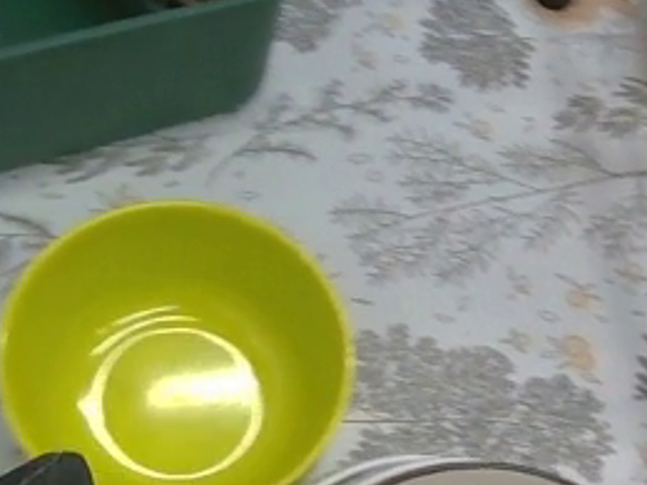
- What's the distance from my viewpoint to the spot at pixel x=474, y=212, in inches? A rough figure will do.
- I'd say 18in.
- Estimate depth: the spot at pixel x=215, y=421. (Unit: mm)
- Roughly 346mm.
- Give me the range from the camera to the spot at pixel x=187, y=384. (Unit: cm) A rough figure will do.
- It's roughly 35cm from the lens.
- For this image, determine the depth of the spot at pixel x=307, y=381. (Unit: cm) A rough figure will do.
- 34cm, roughly.
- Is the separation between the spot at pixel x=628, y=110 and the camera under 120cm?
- Yes
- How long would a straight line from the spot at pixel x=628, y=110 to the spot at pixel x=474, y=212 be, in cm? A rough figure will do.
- Just about 11cm.
